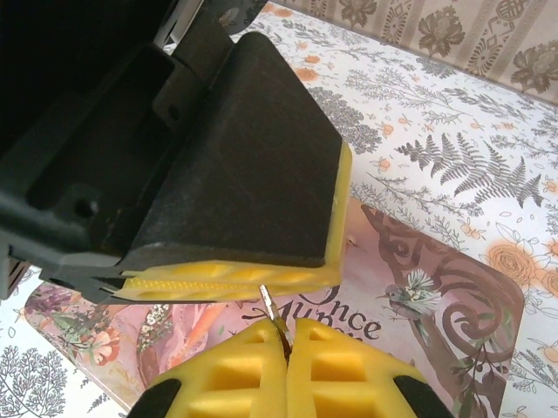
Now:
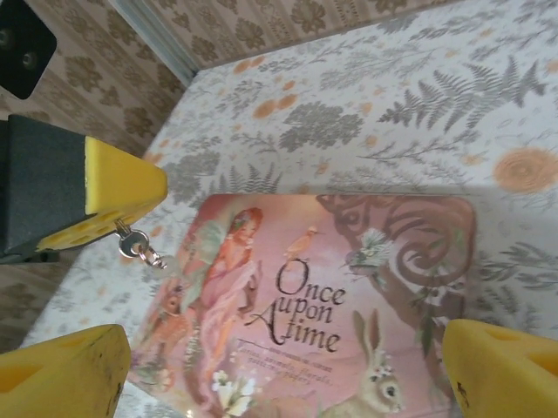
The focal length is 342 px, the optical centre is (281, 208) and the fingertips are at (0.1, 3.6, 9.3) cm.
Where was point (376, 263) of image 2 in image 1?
[420, 310]
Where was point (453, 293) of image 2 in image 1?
[497, 375]
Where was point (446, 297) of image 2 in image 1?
[489, 377]
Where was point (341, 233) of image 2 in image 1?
[384, 260]
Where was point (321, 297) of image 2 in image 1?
[350, 322]
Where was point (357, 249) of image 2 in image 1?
[400, 285]
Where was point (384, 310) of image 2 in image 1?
[423, 365]
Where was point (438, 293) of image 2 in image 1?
[482, 369]
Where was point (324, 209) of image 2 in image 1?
[369, 223]
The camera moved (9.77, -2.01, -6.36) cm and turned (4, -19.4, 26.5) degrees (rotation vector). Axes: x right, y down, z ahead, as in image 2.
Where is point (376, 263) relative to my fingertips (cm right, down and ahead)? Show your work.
In image 1: (420, 310)
Lens distortion: small
Corrected for the turn = (420, 310) rotated by (-4, 19.4, -26.5) degrees = (636, 241)
Parallax in x = 636 − 376 = 260 px
Pixels from centre = 636 − 281 = 355 px
Depth = (focal length × move right − pixels from centre × move ahead) / parallax = (342 × 9.77 − 355 × (-6.36)) / 260 = (3341.34 − (-2257.8)) / 260 = 5599.14 / 260 = 21.5 cm
Right of the camera = (x − centre x) × depth / focal length = (376 − 281) × 21.5 / 342 = 6.0 cm
Down from the camera = (y − centre y) × depth / focal length = (263 − 208) × 21.5 / 342 = 3.5 cm
Offset = (right, down, depth) − fingertips = (6.0, 3.5, 21.5) − (0.1, 3.6, 9.3) = (5.9, -0.1, 12.2) cm
Between the fingers? no
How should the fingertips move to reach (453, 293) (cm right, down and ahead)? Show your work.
In image 1: (497, 375)
Lens distortion: small
Corrected for the turn = (497, 375) rotated by (-4, 19.4, -26.5) degrees = (821, 280)
Parallax in x = 821 − 453 = 368 px
Pixels from centre = 821 − 281 = 540 px
Depth = (focal length × move right − pixels from centre × move ahead) / parallax = (342 × 9.77 − 540 × (-6.36)) / 368 = (3341.34 − (-3434.4)) / 368 = 6775.74 / 368 = 18.4 cm
Right of the camera = (x − centre x) × depth / focal length = (453 − 281) × 18.4 / 342 = 9.3 cm
Down from the camera = (y − centre y) × depth / focal length = (293 − 208) × 18.4 / 342 = 4.6 cm
Offset = (right, down, depth) − fingertips = (9.3, 4.6, 18.4) − (0.1, 3.6, 9.3) = (9.2, 1.0, 9.1) cm
Between the fingers? no
